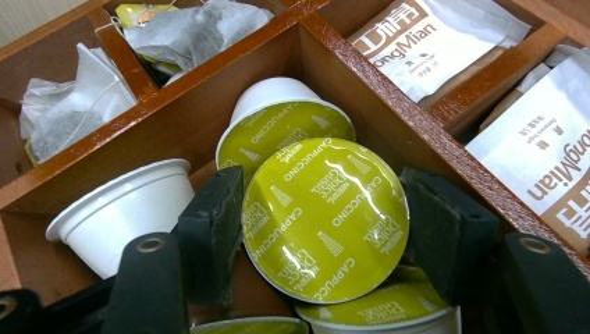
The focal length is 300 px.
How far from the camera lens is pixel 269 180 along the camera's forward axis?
95 millimetres

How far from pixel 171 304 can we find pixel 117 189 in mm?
60

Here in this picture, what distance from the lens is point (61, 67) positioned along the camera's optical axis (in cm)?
13.2

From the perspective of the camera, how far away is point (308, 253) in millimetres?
90

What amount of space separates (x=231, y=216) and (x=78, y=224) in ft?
0.174

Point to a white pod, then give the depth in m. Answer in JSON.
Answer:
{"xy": [123, 212], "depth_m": 0.094}

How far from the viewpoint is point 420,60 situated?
11.7 cm

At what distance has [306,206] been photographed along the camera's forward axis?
0.095 metres

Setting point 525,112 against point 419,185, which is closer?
point 419,185

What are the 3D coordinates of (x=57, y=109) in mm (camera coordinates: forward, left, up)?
(127, 100, 24)

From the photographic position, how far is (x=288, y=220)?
0.309 ft

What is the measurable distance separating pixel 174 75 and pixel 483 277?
120mm

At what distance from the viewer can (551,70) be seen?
101 mm

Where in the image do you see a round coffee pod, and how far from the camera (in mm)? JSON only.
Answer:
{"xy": [324, 220], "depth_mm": 92}

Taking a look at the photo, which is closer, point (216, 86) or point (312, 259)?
point (312, 259)

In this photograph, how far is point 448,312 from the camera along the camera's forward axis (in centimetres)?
6.5

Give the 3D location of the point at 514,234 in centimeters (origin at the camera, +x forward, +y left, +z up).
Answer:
(6.1, -4.5, -1.4)

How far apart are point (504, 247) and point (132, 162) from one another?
0.383 ft

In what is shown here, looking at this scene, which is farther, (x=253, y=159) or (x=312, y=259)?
(x=253, y=159)
